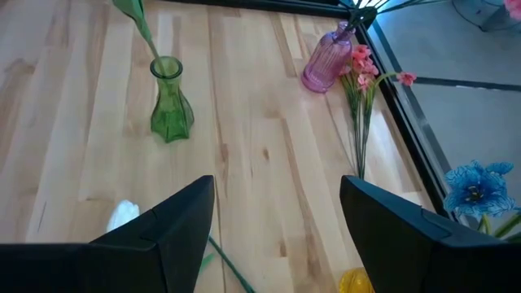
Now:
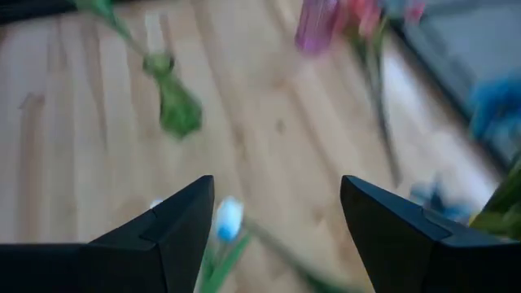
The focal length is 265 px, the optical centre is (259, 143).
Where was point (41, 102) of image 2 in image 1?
[30, 72]
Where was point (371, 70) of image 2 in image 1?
[359, 121]
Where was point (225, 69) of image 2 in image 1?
[225, 86]
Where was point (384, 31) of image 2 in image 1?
[377, 88]
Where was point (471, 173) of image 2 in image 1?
hidden
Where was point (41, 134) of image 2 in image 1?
[21, 105]
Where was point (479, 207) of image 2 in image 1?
hidden
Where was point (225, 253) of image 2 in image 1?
hidden
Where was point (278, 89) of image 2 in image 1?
[271, 117]
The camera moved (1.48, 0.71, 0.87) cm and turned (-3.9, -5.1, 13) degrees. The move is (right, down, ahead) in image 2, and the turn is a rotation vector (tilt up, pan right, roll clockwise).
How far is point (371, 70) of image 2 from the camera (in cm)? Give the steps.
Same point in image 1: (359, 121)
Lens distortion: small
Without the rotation = (359, 121) rotated by (3.9, 5.1, -13) degrees = (378, 76)
Parallax in x = 378 - 371 = 7 px, too small to triangulate
Depth ≈ 46.0 cm
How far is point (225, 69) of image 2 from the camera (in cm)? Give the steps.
Same point in image 1: (225, 86)
Lens distortion: small
Without the rotation = (225, 86) rotated by (3.9, 5.1, -13) degrees = (234, 74)
Parallax in x = 234 - 225 = 9 px, too small to triangulate
Depth ≈ 46.2 cm
